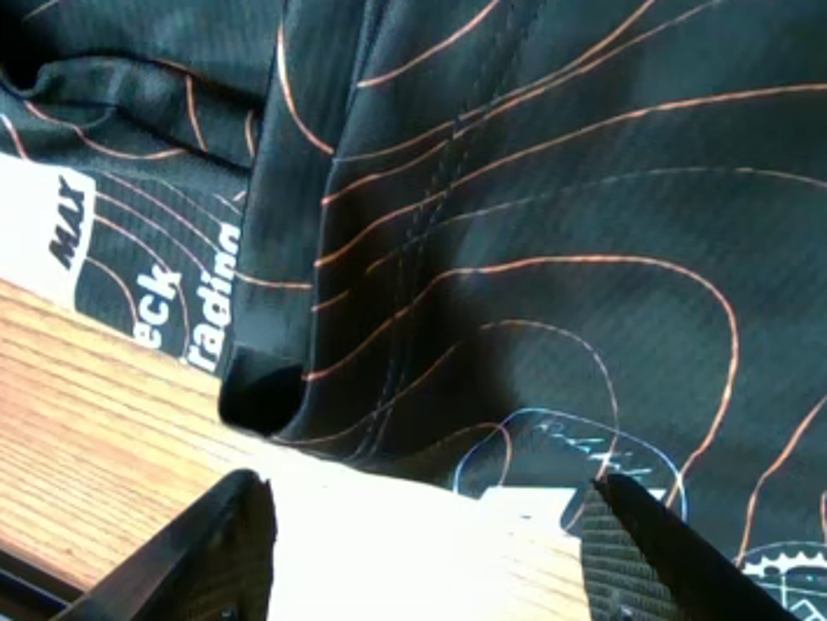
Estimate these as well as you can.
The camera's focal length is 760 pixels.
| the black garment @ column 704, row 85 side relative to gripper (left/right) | right |
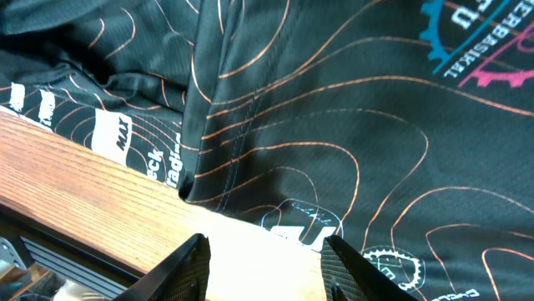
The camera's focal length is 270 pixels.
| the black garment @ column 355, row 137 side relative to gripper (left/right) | right |
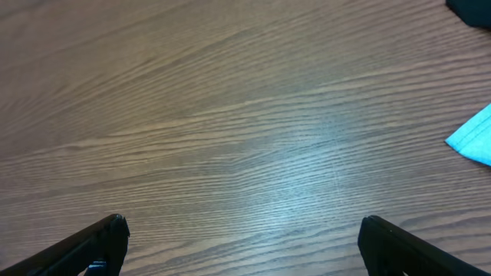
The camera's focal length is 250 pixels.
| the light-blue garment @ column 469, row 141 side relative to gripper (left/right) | right |
